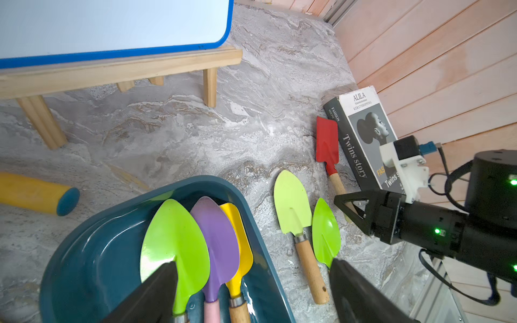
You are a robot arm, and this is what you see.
Gripper's leading side when heading for the red shovel @ (327, 145), camera view: left or right?
Answer: right
Moving at the same steady speed straight from the camera, which could the gripper reach first, the red shovel @ (327, 145) or the purple shovel @ (210, 218)?
Answer: the purple shovel
If this photo were converted to a disparity image with closer points shown lighter, which would be lighter, the purple shovel @ (210, 218) or the red shovel @ (327, 145)?
Answer: the purple shovel
Which way, right or left, should a helper shove the purple shovel @ (210, 218), as seen by the camera, so the gap between it and the gripper shrinks?
Answer: right
Someone named the side of the red shovel @ (327, 145) that the purple shovel @ (210, 218) is on and got it wrong. Which side did they name, right or left?
Answer: right
Treated as a south-up map, would the red shovel @ (327, 145) lie to the south of the yellow shovel @ (229, 206)?
Answer: yes
